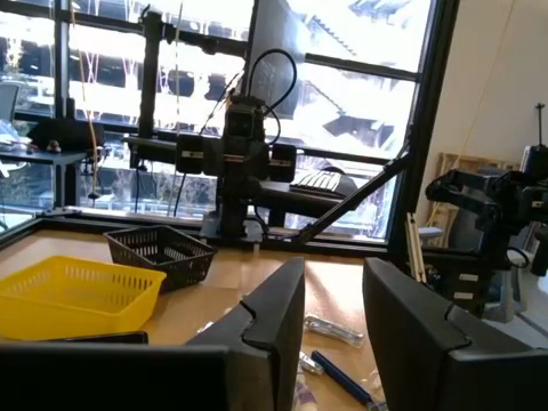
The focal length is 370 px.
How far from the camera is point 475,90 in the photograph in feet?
8.591

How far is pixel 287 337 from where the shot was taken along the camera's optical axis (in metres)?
0.067

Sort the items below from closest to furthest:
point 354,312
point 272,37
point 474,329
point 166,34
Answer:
point 474,329 → point 354,312 → point 272,37 → point 166,34

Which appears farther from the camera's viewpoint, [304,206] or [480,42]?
[480,42]

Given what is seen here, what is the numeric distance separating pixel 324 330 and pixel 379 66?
9.385 ft

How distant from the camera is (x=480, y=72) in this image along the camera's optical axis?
2589 millimetres

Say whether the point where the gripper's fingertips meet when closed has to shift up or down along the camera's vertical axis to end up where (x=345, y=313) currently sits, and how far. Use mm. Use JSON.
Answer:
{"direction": "down", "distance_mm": 140}

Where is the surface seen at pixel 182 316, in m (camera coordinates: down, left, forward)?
(0.144, 0.118, 0.485)

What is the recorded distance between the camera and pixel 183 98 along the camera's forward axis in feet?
9.082

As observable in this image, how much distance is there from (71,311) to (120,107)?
2.761 meters

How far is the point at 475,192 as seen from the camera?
853mm

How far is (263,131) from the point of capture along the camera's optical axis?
63.5 centimetres

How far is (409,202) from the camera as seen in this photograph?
0.762 meters

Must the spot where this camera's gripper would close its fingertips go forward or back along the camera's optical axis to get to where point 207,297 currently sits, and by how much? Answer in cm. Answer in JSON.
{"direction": "forward", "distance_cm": 43.6}

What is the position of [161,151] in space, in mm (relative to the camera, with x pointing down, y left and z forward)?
(-163, 337, 1140)

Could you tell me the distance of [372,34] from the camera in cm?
285.3

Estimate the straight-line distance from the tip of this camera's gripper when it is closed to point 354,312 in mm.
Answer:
472

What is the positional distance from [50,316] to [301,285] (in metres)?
0.363

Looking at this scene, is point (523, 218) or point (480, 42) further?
point (480, 42)

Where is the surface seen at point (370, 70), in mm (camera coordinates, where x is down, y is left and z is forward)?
(-1081, -773, 2912)

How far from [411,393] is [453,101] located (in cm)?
299.3

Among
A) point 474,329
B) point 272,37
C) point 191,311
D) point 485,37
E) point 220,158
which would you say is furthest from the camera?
point 485,37

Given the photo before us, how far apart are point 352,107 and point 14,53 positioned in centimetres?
248.6

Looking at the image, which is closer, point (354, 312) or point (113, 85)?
point (354, 312)

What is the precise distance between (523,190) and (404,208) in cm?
22.3

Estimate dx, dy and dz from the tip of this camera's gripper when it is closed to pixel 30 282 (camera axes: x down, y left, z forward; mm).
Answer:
(67, 291, 322)

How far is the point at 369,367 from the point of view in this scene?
42.0 cm
